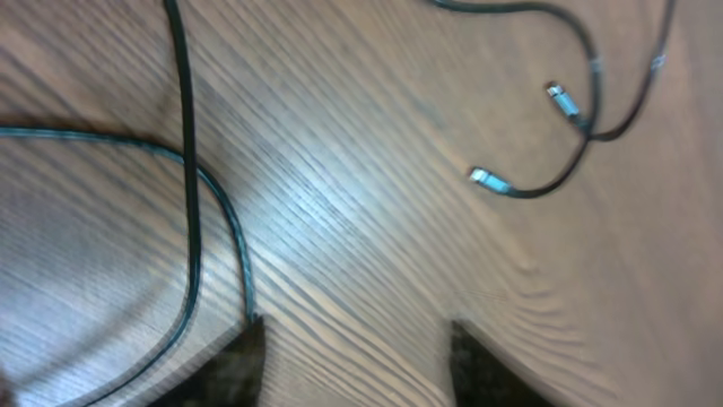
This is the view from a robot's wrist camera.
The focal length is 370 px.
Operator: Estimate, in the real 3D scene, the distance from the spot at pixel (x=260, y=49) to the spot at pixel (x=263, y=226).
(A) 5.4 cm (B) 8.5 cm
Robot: (B) 8.5 cm
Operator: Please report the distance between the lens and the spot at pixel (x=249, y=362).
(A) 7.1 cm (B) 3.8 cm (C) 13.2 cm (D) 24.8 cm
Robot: (A) 7.1 cm
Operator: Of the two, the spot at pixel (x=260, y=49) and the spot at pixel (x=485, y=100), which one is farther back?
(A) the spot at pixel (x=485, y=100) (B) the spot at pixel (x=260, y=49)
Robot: (A) the spot at pixel (x=485, y=100)
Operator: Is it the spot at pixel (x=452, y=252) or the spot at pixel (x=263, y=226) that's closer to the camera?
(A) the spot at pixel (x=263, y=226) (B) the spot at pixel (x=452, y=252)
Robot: (A) the spot at pixel (x=263, y=226)
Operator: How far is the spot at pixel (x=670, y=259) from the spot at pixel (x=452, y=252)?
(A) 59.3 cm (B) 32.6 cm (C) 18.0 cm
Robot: (B) 32.6 cm
